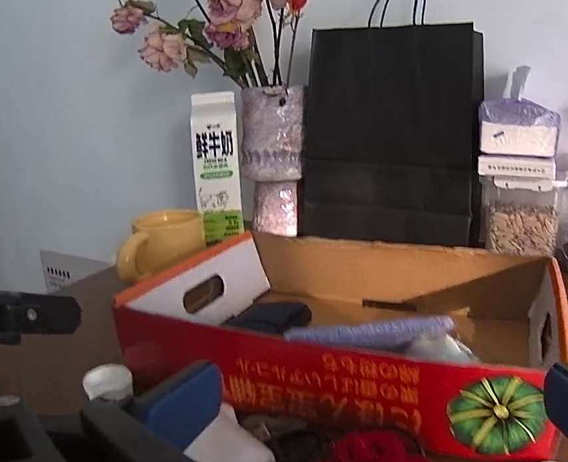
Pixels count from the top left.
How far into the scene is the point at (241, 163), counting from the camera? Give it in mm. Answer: 804 mm
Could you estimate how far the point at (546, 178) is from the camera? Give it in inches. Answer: 21.3 in
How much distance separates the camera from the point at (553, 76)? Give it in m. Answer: 0.623 m
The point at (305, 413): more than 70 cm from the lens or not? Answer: no
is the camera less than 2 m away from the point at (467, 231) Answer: yes
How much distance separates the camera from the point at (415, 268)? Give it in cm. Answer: 48.5 cm
